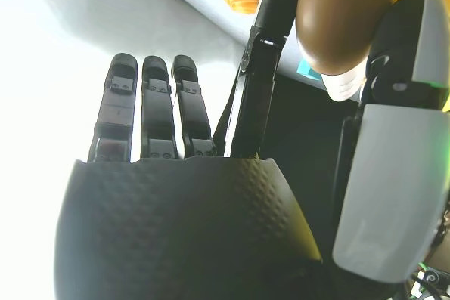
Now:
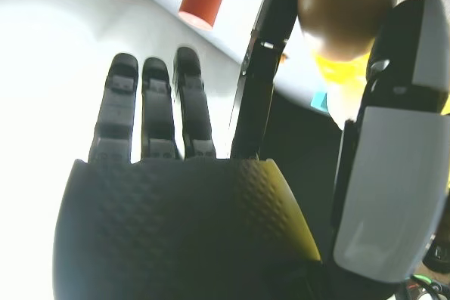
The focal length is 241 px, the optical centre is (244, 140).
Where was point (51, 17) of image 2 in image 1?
out of view
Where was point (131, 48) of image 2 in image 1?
out of view
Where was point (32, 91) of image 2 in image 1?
out of view
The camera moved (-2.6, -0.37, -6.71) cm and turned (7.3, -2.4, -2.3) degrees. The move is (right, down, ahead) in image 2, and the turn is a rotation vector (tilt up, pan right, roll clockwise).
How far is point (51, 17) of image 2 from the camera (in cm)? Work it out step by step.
Same point in image 1: out of view, so can't triangulate
Estimated depth ≈ 26.1 cm
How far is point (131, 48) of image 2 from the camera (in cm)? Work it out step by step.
Same point in image 1: out of view, so can't triangulate
Estimated depth ≈ 32.2 cm
